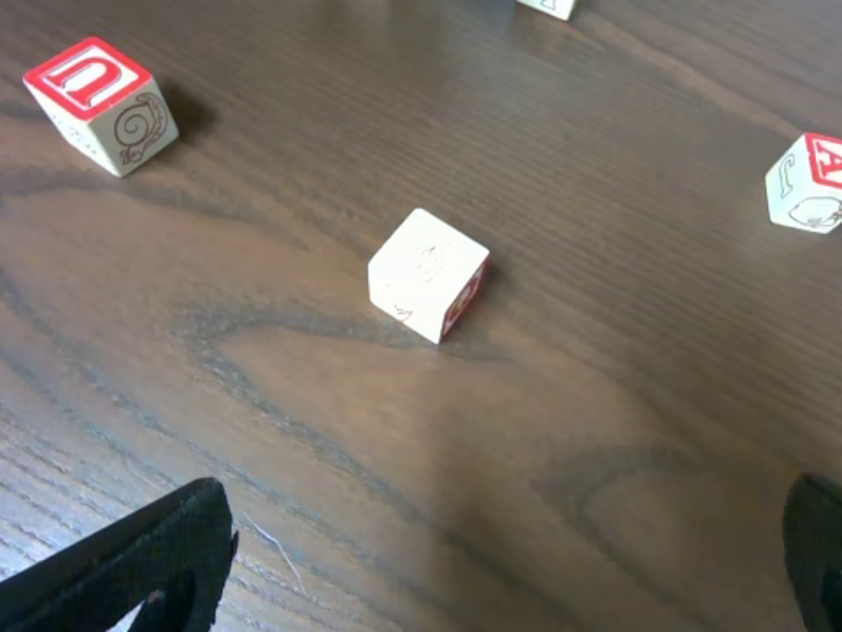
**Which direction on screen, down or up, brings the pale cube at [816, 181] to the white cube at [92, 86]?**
Up.

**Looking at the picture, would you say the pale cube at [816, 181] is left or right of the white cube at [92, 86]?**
Right.

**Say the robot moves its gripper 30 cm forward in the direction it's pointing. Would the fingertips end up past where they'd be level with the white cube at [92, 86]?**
Yep.

